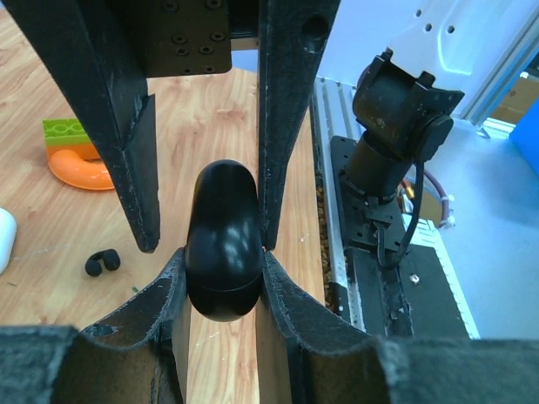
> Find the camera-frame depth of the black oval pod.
4.4 inches
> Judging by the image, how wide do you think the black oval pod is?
0.9 inches
